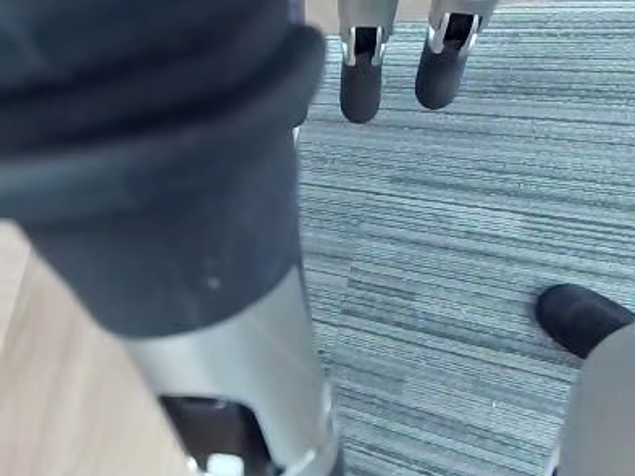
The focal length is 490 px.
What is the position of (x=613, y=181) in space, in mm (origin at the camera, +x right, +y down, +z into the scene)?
(328, -64, 561)

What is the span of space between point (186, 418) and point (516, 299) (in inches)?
22.03

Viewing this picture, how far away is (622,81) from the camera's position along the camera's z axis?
572 millimetres

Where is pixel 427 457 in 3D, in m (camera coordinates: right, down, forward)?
(0.125, 0.252, 0.578)

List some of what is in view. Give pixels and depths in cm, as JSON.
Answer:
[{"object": "grey carpet", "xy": [601, 142], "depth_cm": 57.0}]

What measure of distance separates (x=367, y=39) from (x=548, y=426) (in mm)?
516

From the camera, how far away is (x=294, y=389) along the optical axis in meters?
0.077

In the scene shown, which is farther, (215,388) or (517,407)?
(517,407)

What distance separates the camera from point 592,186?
566 mm

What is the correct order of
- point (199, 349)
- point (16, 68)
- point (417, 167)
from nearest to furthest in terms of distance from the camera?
point (16, 68), point (199, 349), point (417, 167)

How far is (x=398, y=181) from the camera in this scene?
63.7 centimetres

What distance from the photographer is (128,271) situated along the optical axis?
57mm

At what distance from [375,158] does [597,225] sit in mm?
267

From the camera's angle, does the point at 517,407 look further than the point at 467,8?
Yes

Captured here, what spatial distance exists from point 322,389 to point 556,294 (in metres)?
0.529

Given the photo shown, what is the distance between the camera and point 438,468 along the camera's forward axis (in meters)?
0.572

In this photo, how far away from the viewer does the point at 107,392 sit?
63.1 cm

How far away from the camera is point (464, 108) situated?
24.57 inches
